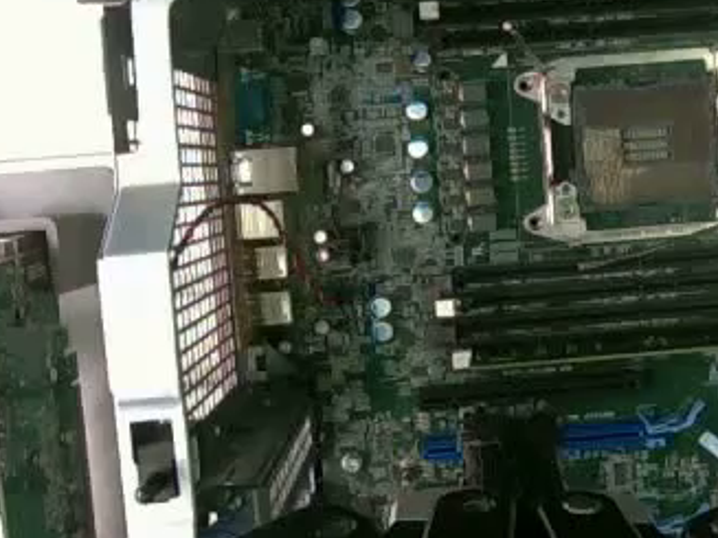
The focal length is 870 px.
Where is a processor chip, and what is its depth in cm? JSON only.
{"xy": [646, 139], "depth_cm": 34.9}
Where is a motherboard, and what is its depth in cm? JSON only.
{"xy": [642, 183], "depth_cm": 35.0}
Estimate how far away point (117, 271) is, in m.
0.200
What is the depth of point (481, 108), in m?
0.347
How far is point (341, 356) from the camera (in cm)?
35.2
